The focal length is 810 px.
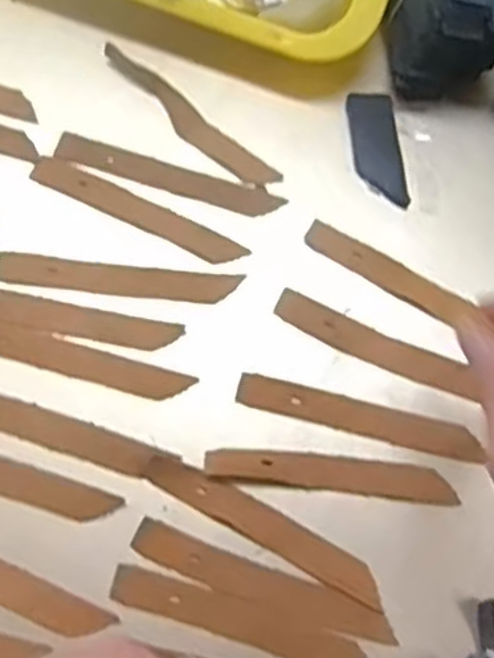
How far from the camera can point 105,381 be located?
40.4 cm

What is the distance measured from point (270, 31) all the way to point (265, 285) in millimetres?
135

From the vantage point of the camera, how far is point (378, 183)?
0.436 metres

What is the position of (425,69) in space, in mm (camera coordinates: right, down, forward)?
(96, -139, 422)

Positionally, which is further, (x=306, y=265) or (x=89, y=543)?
(x=306, y=265)

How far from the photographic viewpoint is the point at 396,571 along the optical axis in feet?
1.263

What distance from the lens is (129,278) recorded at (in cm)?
41.7

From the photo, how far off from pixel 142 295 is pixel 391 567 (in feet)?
0.585

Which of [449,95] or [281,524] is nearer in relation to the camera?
[281,524]

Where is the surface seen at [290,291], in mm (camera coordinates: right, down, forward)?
(23, -19, 416)

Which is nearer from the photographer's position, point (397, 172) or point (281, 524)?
point (281, 524)

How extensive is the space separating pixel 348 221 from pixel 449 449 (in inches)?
5.02

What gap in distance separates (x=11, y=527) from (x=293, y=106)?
26.4 centimetres

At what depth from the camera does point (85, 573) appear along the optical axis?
1.237 ft

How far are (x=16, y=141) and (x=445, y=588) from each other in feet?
1.031

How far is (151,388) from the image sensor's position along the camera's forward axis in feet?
1.323

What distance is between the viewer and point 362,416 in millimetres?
403

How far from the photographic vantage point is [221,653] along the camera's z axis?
0.374 meters

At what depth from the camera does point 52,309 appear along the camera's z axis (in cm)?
41.2

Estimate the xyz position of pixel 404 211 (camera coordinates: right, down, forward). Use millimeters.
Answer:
(85, -64, 432)

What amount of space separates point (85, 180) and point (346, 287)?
0.150 metres
